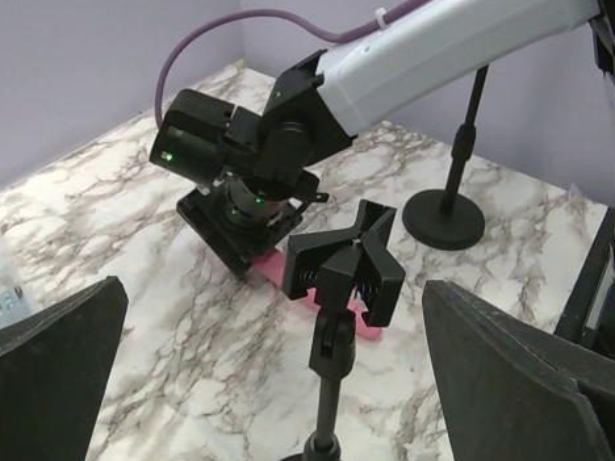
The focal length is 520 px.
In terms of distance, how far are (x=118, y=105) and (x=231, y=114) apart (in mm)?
488

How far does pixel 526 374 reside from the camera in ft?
0.280

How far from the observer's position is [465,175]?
2.590ft

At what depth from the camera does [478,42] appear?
339 mm

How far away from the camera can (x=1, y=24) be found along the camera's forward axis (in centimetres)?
63.7

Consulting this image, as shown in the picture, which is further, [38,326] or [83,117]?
[83,117]

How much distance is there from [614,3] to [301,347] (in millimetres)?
405

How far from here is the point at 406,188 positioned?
0.758m

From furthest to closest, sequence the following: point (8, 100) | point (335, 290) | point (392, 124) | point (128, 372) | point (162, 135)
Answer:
1. point (392, 124)
2. point (8, 100)
3. point (128, 372)
4. point (162, 135)
5. point (335, 290)

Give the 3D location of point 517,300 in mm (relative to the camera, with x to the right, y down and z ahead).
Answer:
(249, 83, 613)

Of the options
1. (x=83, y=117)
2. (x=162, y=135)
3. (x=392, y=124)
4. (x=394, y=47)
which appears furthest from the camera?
(x=392, y=124)

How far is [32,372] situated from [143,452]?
41.6 cm

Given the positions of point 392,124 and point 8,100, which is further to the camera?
point 392,124

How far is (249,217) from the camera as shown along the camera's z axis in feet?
1.651

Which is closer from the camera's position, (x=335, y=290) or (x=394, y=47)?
(x=335, y=290)

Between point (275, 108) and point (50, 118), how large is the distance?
51.1 cm

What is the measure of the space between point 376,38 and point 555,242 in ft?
1.499

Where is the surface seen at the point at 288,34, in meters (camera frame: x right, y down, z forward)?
(-0.036, -0.369, 0.968)

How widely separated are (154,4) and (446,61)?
0.630 meters

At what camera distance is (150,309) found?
0.578 metres

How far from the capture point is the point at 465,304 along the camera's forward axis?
0.121 meters

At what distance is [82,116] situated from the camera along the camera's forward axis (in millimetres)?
795

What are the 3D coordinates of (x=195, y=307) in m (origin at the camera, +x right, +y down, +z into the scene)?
(-0.128, 0.088, 0.583)
